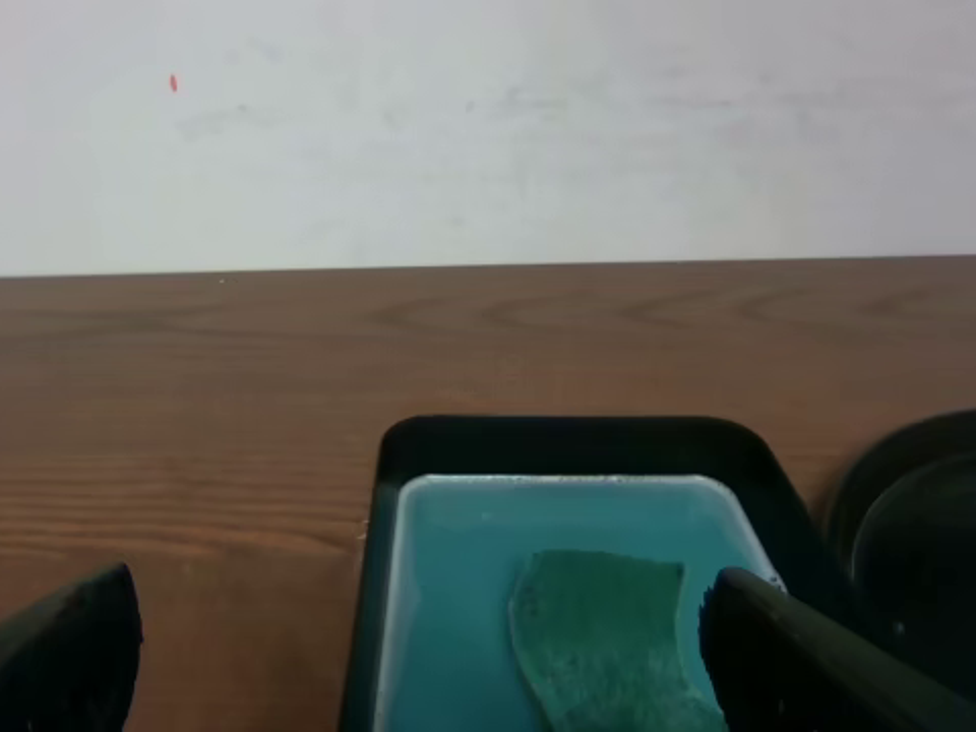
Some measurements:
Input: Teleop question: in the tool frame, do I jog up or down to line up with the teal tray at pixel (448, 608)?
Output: Go down.
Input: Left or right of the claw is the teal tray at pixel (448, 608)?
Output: My answer: right.
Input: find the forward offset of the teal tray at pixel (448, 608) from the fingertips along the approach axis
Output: That'd be 0.137m.
